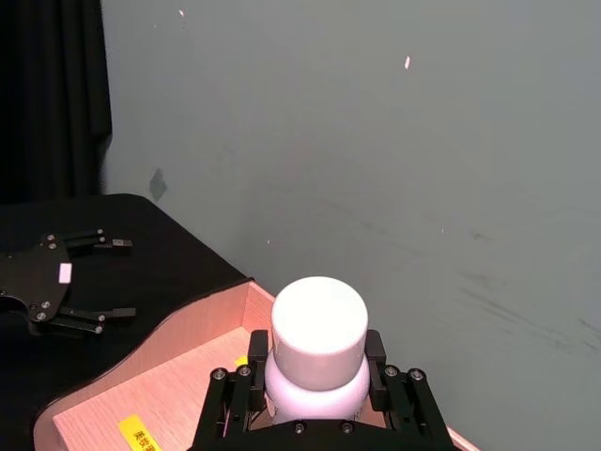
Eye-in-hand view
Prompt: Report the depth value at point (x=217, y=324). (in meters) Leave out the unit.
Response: 0.348

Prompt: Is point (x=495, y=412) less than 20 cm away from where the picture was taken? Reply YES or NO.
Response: NO

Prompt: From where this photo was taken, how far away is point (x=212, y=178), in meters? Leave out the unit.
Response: 0.647

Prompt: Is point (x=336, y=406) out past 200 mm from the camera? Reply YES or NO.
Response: NO

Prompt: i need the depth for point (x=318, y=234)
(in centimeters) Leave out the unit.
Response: 50.6

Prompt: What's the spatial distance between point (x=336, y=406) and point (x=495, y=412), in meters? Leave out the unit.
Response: 0.348

